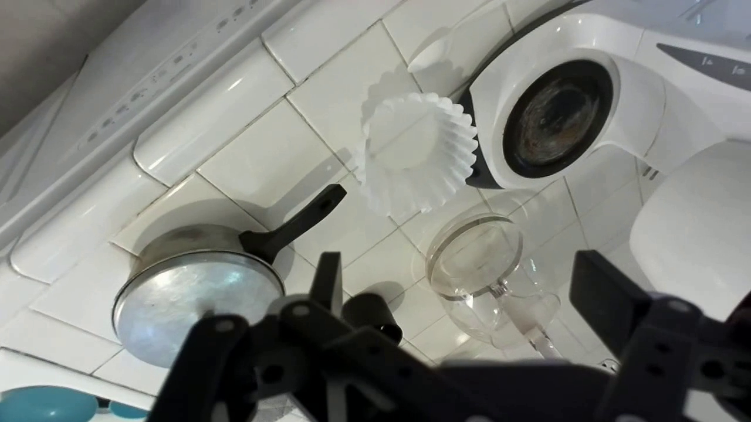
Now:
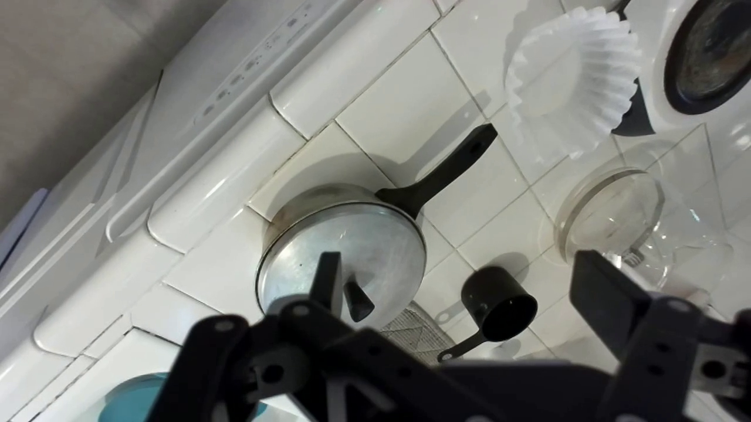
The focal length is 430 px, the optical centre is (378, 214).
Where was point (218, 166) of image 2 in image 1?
[80, 208]
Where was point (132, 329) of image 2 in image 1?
[1, 349]
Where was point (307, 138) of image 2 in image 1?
[169, 186]
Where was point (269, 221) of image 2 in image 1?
[135, 256]
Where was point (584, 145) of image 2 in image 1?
[433, 202]
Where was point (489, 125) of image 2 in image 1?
[338, 186]
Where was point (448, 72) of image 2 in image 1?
[307, 133]
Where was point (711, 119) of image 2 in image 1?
[570, 172]
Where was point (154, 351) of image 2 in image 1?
[26, 369]
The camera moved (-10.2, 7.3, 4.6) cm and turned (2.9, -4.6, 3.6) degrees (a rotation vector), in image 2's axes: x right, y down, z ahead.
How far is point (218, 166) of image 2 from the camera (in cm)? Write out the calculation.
Same point in image 1: (80, 208)
Lens distortion: small
Corrected for the turn = (80, 208) rotated by (-2.9, 4.6, -3.6) degrees = (129, 246)
Disparity in x = 129 - 218 = -89 px
Pixels from centre = 129 - 378 = -249 px
Depth = (focal length * move right - pixels from centre * move ahead) / disparity = (430 * (-10.2) - (-249) * 4.6) / (-89) = (-4386 - (-1145.4)) / (-89) = -3240.6 / (-89) = 36.4 cm
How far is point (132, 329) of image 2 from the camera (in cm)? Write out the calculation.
Same point in image 1: (1, 349)
Lens distortion: small
Corrected for the turn = (1, 349) rotated by (-2.9, 4.6, -3.6) degrees = (61, 385)
Disparity in x = 61 - 132 = -71 px
Pixels from centre = 61 - 378 = -317 px
Depth = (focal length * move right - pixels from centre * move ahead) / disparity = (430 * (-10.2) - (-317) * 4.6) / (-71) = (-4386 - (-1458.2)) / (-71) = -2927.8 / (-71) = 41.2 cm
